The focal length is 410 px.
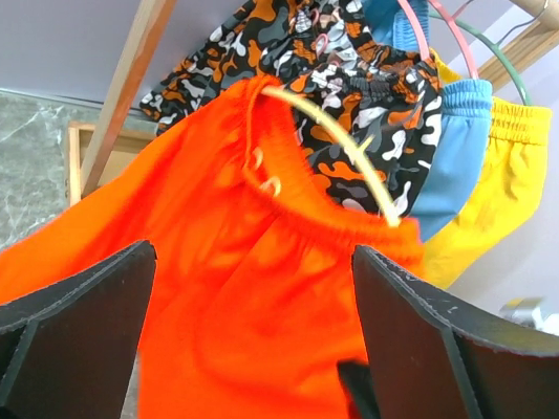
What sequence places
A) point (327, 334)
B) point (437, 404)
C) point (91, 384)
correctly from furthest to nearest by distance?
1. point (327, 334)
2. point (91, 384)
3. point (437, 404)

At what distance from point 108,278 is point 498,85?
70.3cm

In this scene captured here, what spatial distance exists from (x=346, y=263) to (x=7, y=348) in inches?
12.20

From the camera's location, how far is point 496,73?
64.4 centimetres

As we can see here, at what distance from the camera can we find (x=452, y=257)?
60.3 cm

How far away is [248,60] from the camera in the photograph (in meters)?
0.598

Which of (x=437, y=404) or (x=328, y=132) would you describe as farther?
(x=328, y=132)

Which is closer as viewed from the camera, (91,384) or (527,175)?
(91,384)

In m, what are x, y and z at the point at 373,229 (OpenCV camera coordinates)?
(0.076, 0.016, 0.335)

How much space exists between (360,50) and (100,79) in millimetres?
502

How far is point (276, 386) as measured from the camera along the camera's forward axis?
375 millimetres

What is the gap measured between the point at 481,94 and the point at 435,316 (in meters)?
0.459

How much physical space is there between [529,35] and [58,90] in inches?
30.89

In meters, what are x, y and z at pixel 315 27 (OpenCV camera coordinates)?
(0.047, -0.239, 0.534)

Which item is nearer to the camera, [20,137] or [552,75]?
[20,137]

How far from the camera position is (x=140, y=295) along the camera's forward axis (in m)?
0.132

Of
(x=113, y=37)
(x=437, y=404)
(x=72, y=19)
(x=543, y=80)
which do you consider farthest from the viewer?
(x=543, y=80)

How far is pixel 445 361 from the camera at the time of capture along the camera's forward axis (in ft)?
0.238

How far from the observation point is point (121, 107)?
476 millimetres

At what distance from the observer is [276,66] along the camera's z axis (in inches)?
22.15

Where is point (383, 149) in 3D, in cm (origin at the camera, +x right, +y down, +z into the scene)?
(10.8, -6.3, 42.9)

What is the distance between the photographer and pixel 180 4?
0.659 m

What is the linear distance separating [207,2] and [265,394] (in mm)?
599
